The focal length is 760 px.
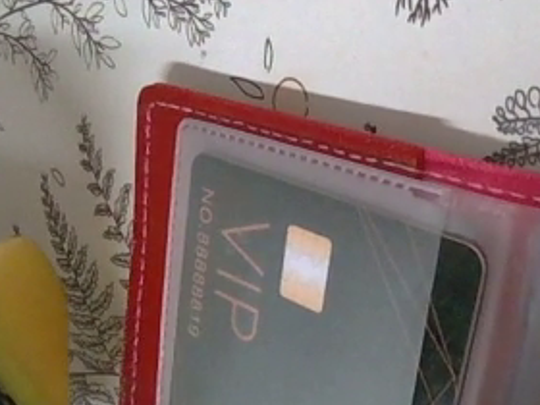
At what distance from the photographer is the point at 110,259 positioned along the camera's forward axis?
15.6cm

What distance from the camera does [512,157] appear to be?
0.092m

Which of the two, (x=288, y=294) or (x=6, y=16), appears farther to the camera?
(x=6, y=16)

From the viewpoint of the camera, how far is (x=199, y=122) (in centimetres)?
12.9

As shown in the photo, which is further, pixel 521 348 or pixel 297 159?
pixel 297 159

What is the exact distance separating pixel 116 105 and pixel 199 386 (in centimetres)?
5.5

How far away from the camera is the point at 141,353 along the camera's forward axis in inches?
5.75

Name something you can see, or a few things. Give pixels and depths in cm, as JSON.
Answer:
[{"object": "VIP card", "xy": [292, 367], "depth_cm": 11.8}]

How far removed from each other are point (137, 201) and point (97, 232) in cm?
2.1

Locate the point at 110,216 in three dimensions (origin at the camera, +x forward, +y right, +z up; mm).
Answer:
(155, -30, -3)

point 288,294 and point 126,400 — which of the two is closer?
point 288,294

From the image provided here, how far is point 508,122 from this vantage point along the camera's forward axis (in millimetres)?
92

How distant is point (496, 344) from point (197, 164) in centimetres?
6.1

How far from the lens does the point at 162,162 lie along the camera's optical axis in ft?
0.449

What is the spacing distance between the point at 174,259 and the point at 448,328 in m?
0.056

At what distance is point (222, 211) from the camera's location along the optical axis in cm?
12.7

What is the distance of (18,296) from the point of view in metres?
0.135

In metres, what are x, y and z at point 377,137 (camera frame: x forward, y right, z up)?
(0.104, 0.015, 0.009)
